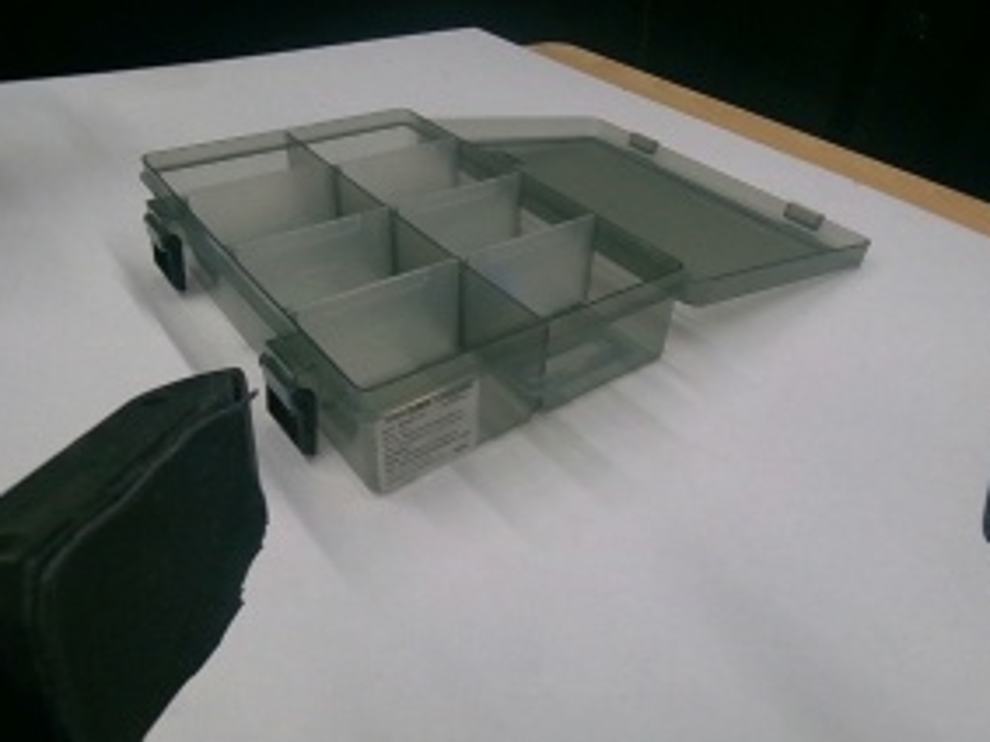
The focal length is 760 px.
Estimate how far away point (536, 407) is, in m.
0.262
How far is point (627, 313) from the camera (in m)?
0.260
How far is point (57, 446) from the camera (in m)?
0.238
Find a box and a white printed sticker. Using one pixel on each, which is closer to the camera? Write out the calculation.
Box: pixel (446, 267), depth ≈ 26.3 cm
White printed sticker: pixel (425, 432), depth ≈ 22.6 cm
Compare the depths: 22.6 < 26.3
Answer: white printed sticker
